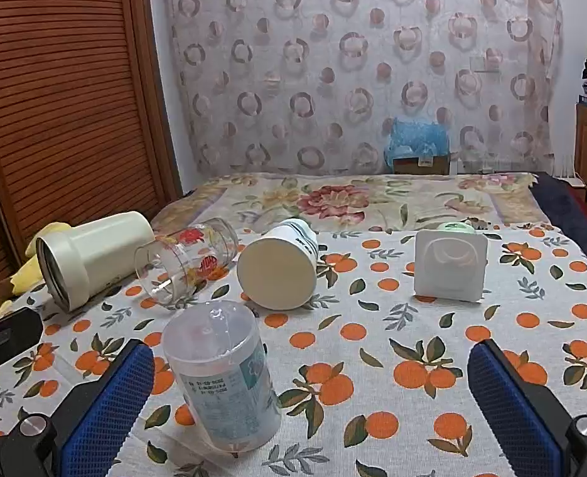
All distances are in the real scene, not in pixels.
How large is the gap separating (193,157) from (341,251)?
7.344 feet

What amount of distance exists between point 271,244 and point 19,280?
568mm

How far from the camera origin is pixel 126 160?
1298mm

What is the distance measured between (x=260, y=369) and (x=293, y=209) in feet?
3.756

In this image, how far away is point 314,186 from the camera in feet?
4.951

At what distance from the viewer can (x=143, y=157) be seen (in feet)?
4.573

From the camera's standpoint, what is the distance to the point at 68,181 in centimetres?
102.7

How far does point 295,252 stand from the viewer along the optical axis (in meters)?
0.328

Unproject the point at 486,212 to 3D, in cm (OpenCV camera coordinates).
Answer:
(61.0, -8.2, 111.5)

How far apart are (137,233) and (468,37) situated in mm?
2045

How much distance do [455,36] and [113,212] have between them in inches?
74.38

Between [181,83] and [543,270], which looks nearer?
[543,270]

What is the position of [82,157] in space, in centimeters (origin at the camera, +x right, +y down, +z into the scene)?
(-67.4, -25.6, 108.3)

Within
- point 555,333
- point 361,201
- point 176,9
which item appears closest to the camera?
point 555,333

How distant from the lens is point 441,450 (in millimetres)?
191

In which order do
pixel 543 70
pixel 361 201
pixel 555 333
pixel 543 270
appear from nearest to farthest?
pixel 555 333
pixel 543 270
pixel 361 201
pixel 543 70

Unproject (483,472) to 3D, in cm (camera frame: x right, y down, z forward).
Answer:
(10.5, 13.3, 16.9)

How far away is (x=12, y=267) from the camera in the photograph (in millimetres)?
851

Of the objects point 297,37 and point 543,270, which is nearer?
point 543,270

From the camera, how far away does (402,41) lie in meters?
1.877

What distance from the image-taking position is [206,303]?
228mm

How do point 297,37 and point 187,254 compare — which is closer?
point 187,254

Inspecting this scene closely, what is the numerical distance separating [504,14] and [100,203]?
83.93 inches
